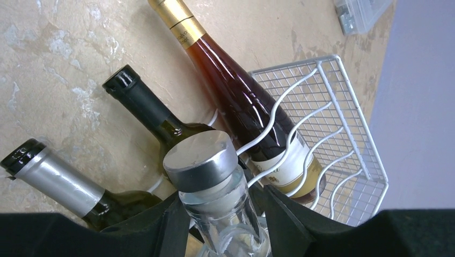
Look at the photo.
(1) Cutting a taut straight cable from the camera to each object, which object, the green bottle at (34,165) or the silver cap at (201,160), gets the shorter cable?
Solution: the silver cap
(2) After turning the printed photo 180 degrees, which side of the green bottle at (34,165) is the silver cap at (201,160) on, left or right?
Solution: left
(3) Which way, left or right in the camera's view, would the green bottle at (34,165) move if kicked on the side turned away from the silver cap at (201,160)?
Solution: right
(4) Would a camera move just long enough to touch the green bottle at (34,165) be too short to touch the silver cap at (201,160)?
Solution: no
